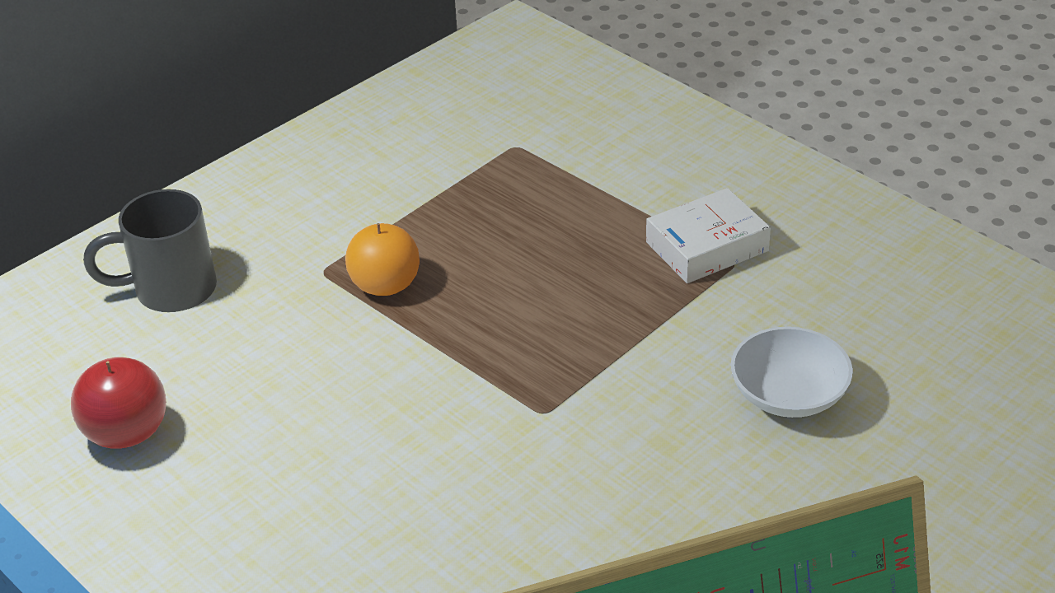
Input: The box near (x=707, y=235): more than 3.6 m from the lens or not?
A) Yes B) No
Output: B) No
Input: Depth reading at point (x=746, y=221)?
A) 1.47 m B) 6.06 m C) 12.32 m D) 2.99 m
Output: A) 1.47 m
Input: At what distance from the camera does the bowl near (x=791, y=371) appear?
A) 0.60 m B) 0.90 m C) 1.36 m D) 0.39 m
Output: C) 1.36 m
